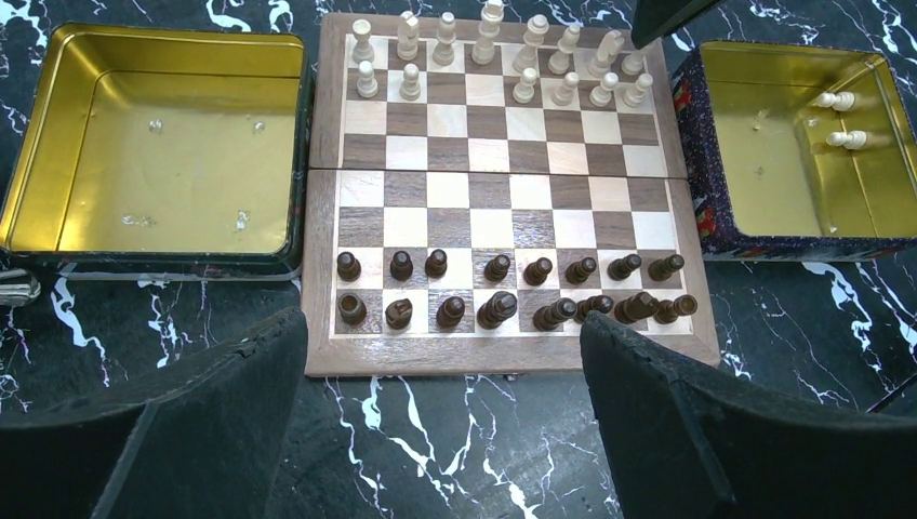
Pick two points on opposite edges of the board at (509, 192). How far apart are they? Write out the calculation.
Actual size ≈ 28.5 cm
Endpoints: (307, 195), (687, 190)
Apparent size = √((687 − 307)² + (195 − 190)²) = 380 px
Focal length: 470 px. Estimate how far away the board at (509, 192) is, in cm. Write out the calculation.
Distance = focal length × actual size ÷ apparent size = 470 × 28.5 ÷ 380 = 35.2 cm
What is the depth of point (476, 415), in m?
0.321
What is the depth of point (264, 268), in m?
0.305
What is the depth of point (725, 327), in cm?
35.8
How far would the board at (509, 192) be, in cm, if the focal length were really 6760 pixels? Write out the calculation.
Distance = focal length × actual size ÷ apparent size = 6760 × 28.5 ÷ 380 = 507.0 cm
